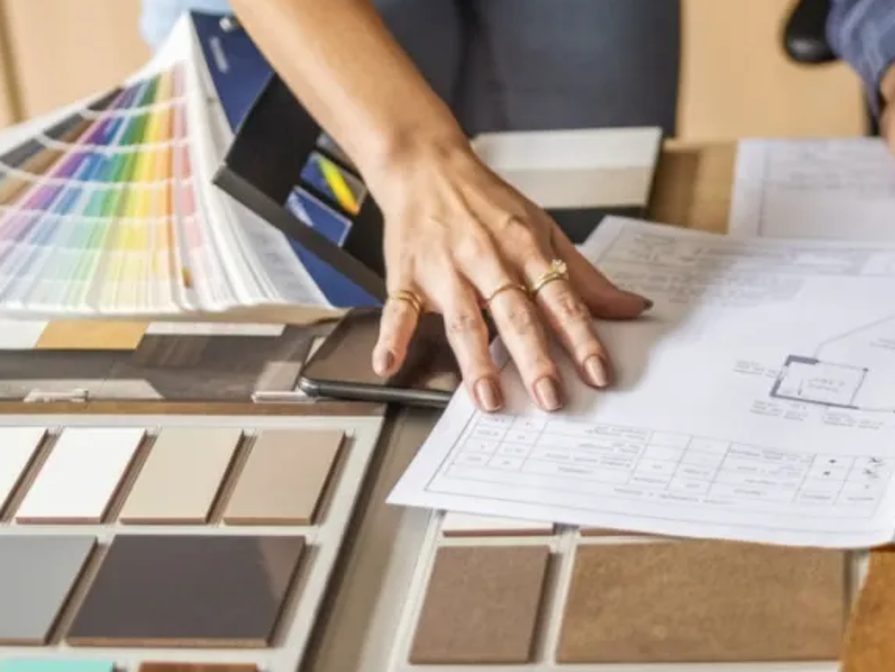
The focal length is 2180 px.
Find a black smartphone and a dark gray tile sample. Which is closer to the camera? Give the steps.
Black smartphone: at (361, 377), depth: about 113.9 cm
Dark gray tile sample: at (188, 591), depth: about 100.0 cm
Compare the depths: 100.0 < 113.9
Answer: dark gray tile sample
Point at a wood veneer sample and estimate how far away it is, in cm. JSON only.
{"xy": [703, 602], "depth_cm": 98.5}
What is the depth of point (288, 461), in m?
1.079
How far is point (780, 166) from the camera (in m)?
1.391
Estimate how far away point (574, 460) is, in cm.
107.3
